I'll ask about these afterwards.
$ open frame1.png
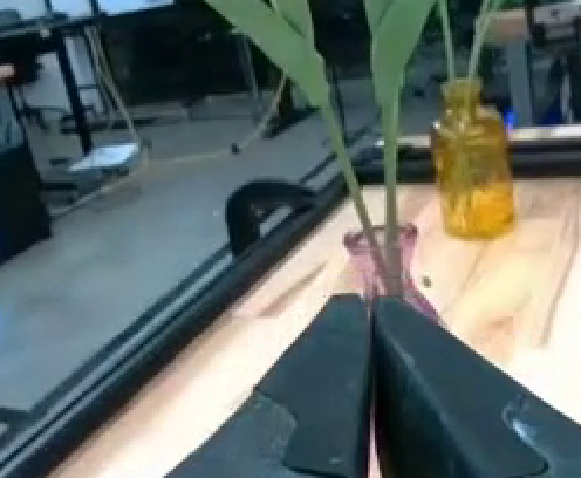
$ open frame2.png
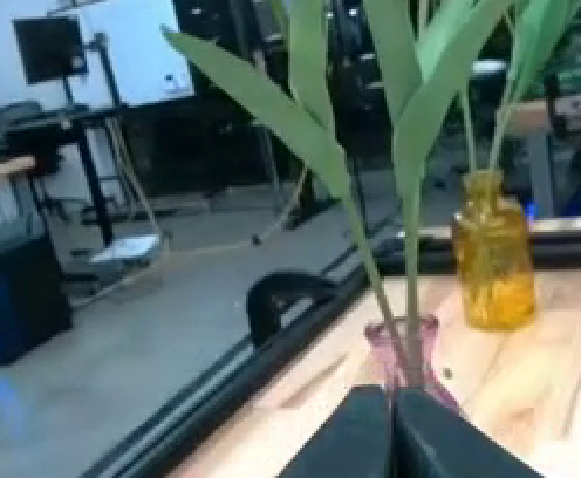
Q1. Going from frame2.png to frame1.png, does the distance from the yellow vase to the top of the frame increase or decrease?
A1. Decrease.

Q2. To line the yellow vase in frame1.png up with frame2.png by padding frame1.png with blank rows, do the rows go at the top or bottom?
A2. Top.

